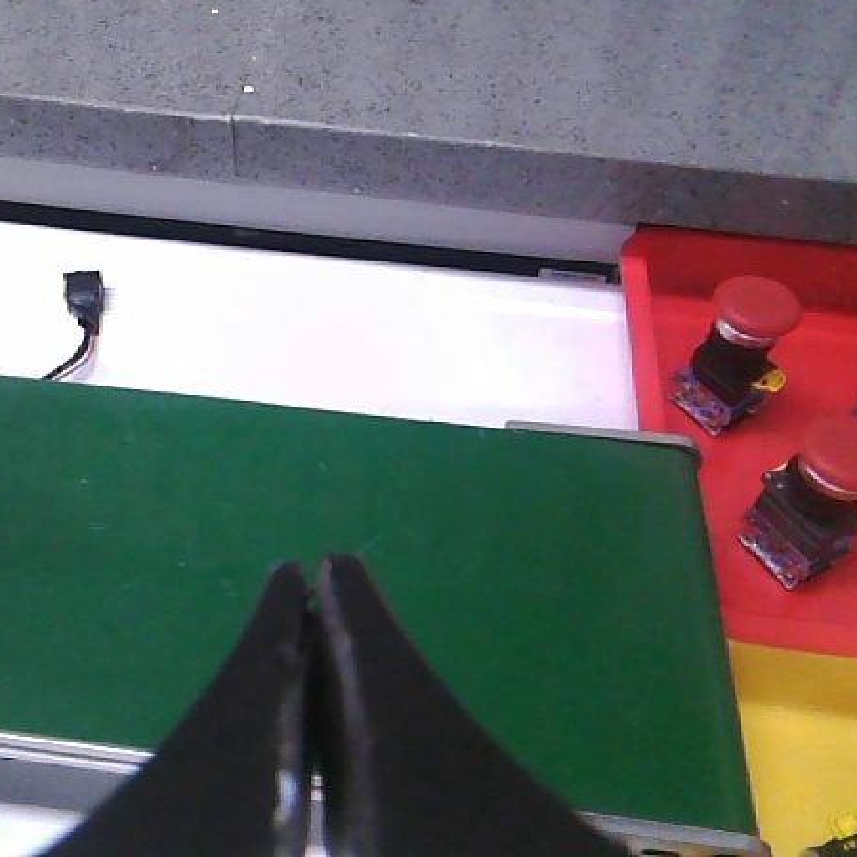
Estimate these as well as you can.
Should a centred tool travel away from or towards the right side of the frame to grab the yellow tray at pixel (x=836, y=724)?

Towards.

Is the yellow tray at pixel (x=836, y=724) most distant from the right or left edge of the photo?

Left.

